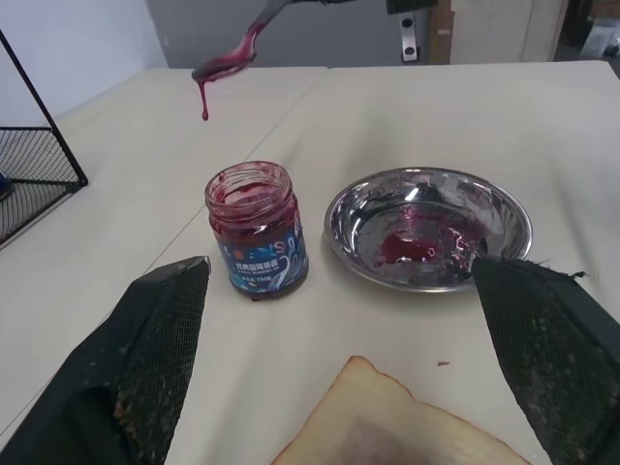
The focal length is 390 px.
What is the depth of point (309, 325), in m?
0.242
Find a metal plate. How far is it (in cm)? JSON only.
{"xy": [410, 228], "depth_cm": 29.5}
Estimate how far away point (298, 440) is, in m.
0.178
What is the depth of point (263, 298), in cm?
25.8
